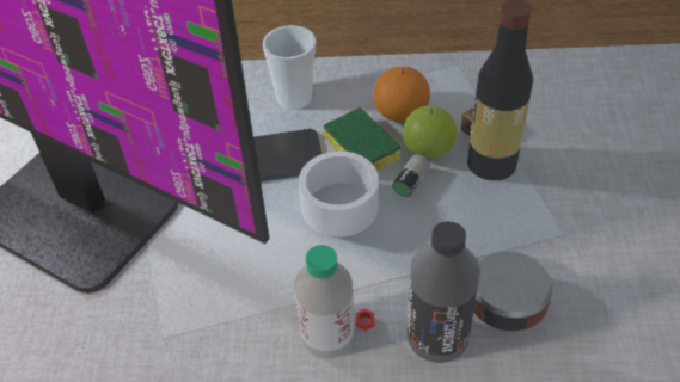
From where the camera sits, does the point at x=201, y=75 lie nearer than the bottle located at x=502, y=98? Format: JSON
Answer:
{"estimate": true}
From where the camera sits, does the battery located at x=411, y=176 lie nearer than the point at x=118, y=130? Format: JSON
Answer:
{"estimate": false}
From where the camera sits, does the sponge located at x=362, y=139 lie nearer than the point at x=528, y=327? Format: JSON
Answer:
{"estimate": false}
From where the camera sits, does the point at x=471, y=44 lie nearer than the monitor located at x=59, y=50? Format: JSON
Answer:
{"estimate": false}
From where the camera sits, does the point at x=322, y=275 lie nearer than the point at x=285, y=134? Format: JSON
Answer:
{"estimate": true}
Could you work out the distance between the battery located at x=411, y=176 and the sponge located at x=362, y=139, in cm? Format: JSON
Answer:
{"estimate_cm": 8.6}
